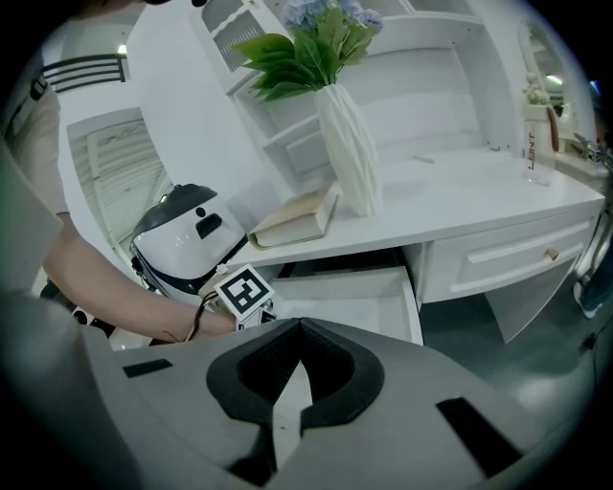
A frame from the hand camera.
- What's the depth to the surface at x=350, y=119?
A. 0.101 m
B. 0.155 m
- B
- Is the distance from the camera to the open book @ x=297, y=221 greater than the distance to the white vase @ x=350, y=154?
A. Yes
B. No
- A
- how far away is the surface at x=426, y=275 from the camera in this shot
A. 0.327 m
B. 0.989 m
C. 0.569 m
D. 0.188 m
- D
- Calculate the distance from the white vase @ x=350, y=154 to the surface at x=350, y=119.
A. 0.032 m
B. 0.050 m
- B
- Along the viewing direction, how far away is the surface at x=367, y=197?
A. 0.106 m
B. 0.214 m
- B
